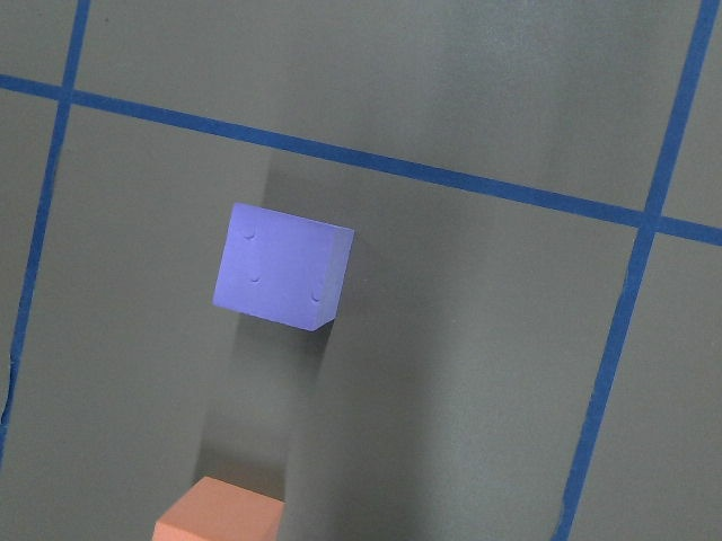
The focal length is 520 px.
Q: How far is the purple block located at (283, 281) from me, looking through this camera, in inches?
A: 11.5
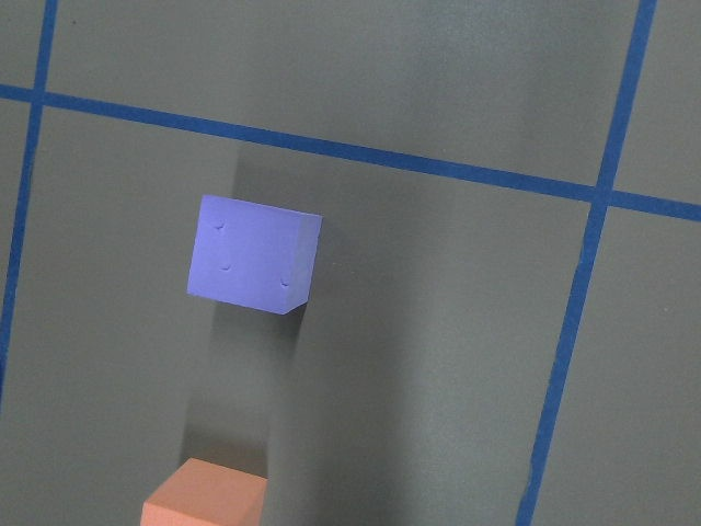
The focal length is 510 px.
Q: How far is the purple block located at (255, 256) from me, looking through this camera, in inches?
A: 11.6
